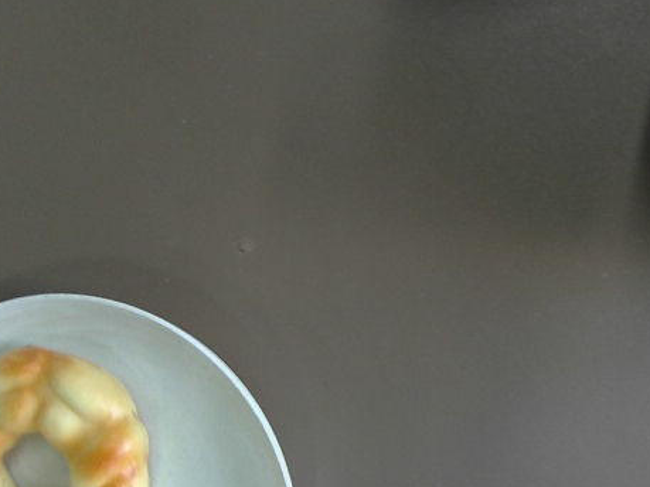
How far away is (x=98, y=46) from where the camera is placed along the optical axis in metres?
0.317

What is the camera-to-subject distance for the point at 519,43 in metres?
0.279

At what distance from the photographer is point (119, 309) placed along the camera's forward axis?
11.40 inches

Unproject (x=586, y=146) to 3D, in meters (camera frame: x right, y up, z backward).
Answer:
(0.113, 0.042, -0.275)

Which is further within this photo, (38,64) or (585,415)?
(38,64)

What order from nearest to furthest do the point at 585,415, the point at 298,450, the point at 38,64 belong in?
1. the point at 585,415
2. the point at 298,450
3. the point at 38,64

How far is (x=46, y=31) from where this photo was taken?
0.323m

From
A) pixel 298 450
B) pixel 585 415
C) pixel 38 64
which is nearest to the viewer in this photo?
pixel 585 415

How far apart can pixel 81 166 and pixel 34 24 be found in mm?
71

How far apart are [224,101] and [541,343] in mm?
180

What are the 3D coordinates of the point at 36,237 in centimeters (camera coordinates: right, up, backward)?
(-13.8, 0.3, -32.6)

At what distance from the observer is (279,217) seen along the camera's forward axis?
0.302 m

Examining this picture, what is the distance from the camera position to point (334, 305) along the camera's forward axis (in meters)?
0.298

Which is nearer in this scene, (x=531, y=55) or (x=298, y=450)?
(x=531, y=55)

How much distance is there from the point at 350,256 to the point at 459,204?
0.054 meters

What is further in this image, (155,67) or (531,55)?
(155,67)

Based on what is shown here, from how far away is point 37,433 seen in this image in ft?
0.981

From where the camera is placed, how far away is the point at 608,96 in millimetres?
272

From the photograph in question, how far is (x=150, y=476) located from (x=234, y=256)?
105 millimetres

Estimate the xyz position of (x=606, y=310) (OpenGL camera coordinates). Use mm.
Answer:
(122, -29, -275)

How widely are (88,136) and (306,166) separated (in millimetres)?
106

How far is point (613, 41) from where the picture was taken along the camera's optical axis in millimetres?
271

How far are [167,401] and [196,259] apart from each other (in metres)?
0.065
